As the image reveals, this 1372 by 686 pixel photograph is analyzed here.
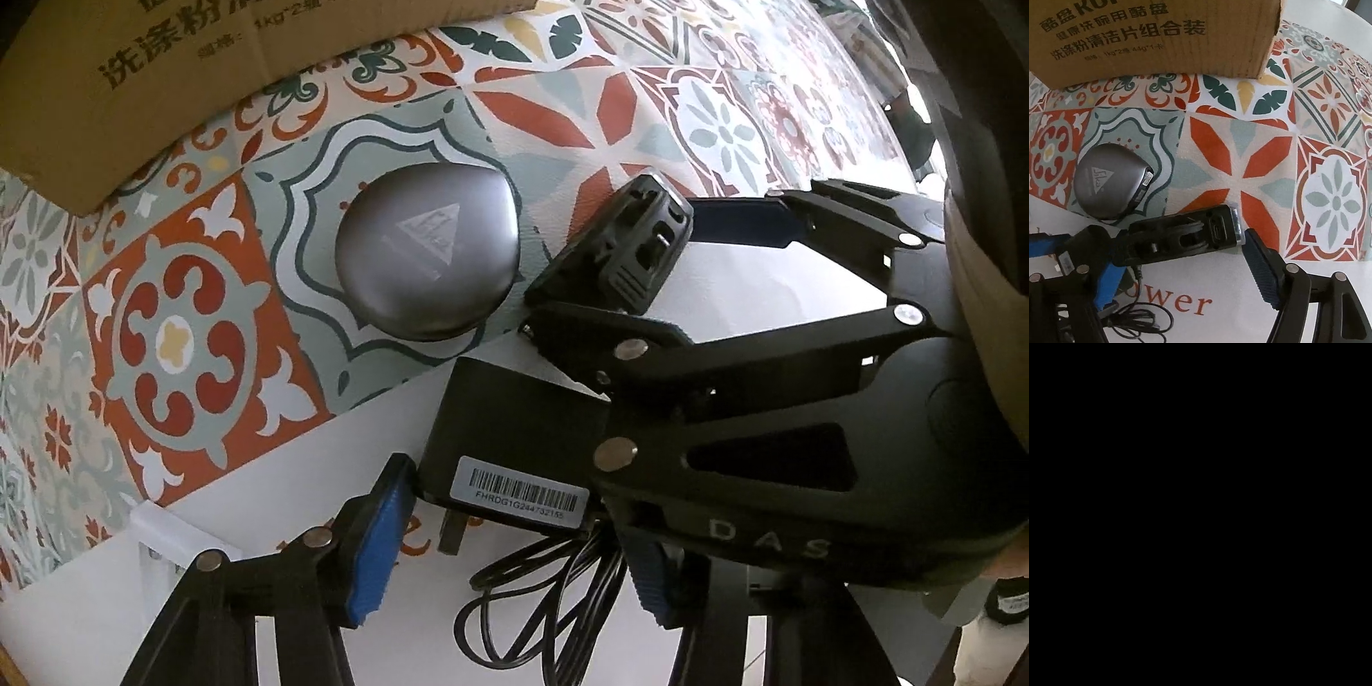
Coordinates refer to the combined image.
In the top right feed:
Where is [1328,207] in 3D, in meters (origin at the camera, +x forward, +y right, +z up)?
(0.122, 0.107, -0.027)

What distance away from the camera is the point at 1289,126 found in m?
0.137

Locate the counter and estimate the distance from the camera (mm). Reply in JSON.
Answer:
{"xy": [1332, 187], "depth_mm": 125}

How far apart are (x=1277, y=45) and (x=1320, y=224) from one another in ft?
0.621

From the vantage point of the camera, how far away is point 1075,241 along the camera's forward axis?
100 millimetres

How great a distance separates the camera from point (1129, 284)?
0.106 metres

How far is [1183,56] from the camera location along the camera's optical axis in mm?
122

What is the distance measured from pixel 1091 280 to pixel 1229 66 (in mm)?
167

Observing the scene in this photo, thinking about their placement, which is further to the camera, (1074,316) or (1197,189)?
(1197,189)

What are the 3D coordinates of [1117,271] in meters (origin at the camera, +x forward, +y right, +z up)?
(0.081, -0.044, -0.054)

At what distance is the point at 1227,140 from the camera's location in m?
0.136

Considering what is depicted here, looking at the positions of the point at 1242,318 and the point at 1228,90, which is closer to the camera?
the point at 1242,318

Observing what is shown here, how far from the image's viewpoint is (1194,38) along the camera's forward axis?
0.103 meters

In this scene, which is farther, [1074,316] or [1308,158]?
[1308,158]

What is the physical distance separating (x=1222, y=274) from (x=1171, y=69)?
16.9cm

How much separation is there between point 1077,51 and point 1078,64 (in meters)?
0.020

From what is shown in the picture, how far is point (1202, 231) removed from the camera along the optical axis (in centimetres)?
9.3

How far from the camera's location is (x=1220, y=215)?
100mm
